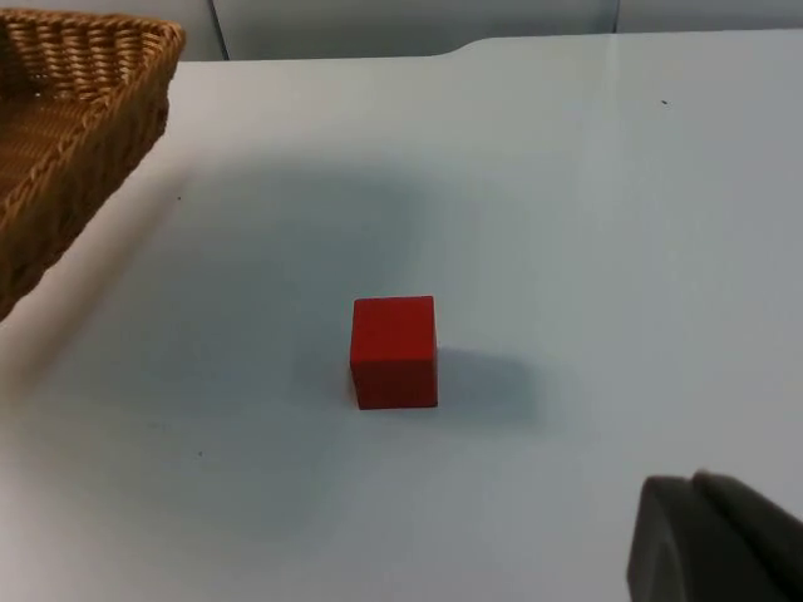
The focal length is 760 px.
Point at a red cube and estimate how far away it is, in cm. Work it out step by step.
Location: (394, 345)
Edges: (393, 297), (393, 408)
Size in the image = 408 - 297 = 111 px
Actual size ~ 6.9 cm
Depth = focal length * actual size / size in the image = 760 * 6.9 / 111 = 47.2 cm
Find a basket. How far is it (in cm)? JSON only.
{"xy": [84, 78], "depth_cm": 60.1}
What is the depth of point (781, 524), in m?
0.10
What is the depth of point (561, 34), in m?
0.79
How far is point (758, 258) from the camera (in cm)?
53.1
